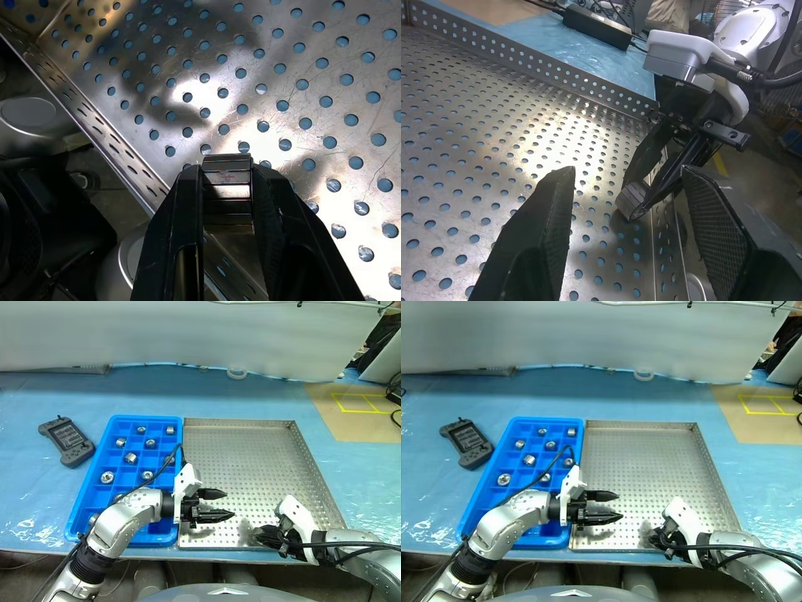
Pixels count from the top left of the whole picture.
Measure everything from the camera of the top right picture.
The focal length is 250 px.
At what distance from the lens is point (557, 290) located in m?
0.075

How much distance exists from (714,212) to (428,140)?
0.741ft

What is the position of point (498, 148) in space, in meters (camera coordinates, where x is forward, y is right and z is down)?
(0.231, -0.097, -0.004)

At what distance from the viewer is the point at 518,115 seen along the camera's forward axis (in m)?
0.284

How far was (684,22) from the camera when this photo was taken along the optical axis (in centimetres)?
108.9

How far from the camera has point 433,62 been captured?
0.299 m

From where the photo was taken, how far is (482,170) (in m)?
0.204

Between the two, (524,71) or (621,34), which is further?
(621,34)

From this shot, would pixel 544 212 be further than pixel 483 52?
No

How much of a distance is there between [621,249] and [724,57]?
6.23 inches

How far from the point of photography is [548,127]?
0.940 ft

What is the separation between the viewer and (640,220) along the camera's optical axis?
22.9 cm

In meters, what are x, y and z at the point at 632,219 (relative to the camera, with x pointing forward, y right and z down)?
(0.223, 0.028, 0.061)

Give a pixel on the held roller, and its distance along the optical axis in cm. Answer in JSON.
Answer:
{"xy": [629, 203], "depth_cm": 21.6}

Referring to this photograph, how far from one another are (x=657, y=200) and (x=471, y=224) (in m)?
0.144

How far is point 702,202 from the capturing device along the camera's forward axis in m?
0.086

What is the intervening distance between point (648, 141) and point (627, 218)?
7.2cm

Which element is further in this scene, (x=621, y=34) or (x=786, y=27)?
(x=621, y=34)
